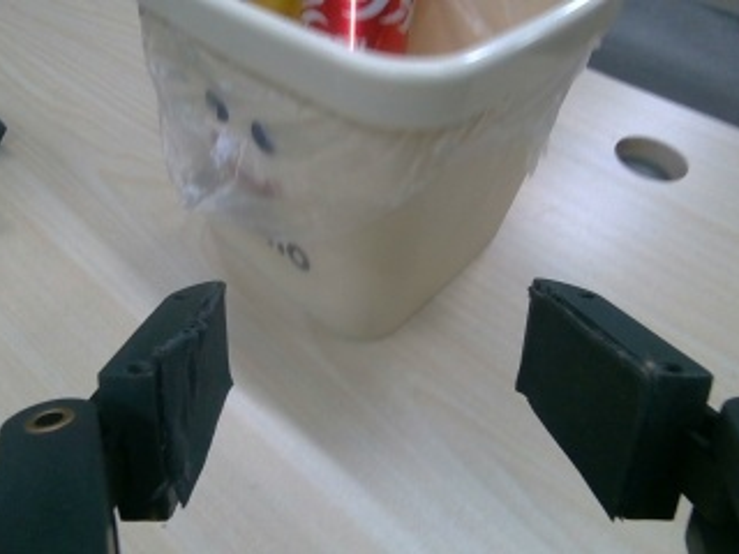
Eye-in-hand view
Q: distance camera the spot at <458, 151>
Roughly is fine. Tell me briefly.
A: About 17 cm from the camera.
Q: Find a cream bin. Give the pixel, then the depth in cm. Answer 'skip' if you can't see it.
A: <384, 218>, 18 cm
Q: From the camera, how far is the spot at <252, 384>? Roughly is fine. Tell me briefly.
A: 24 cm.
